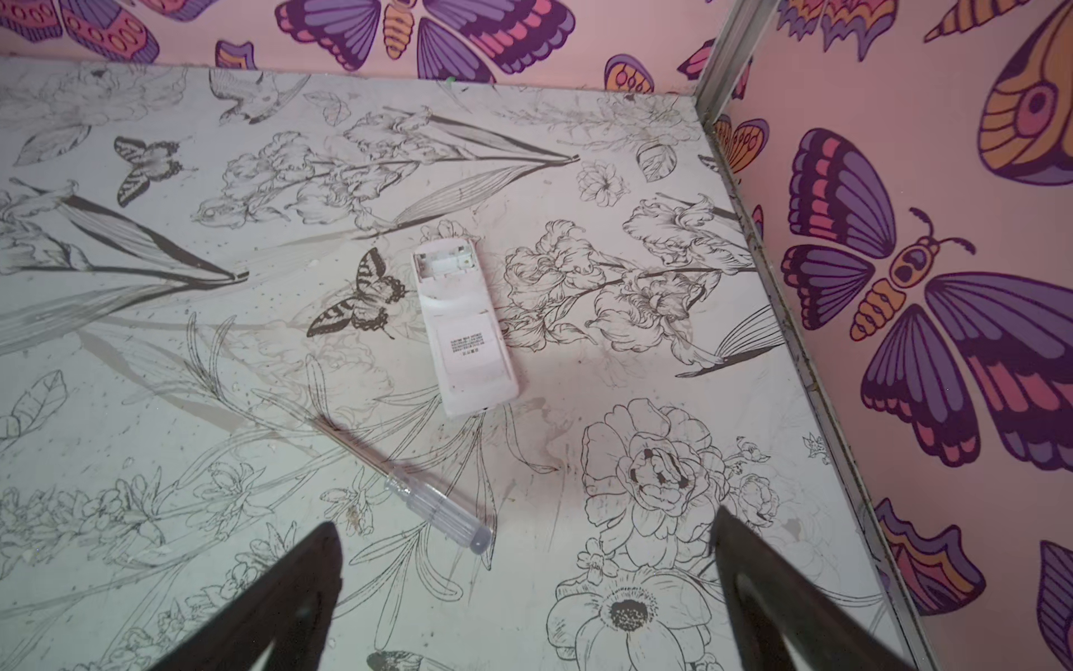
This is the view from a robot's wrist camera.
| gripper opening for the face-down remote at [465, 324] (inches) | 2.2 |
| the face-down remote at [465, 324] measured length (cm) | 14.5 |
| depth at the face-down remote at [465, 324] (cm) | 29.3 |
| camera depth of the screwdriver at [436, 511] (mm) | 232 |
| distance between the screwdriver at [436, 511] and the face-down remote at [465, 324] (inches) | 4.9 |
